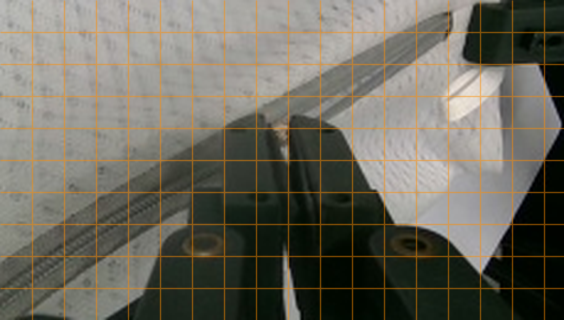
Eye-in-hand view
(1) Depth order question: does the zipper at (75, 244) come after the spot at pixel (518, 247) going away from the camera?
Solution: No.
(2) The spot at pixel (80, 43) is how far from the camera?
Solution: Close to 13.7 centimetres.
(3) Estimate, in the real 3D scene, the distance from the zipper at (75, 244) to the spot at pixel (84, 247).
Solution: Roughly 0.3 centimetres in a straight line.
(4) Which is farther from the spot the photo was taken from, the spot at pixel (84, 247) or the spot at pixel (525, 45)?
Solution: The spot at pixel (525, 45), it's more distant.
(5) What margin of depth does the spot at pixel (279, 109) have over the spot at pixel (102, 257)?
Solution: My estimate is 3.2 centimetres.
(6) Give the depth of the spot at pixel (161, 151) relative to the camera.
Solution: The camera is 11.6 centimetres from the spot at pixel (161, 151).
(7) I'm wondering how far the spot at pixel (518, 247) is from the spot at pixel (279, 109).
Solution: ~40.6 centimetres
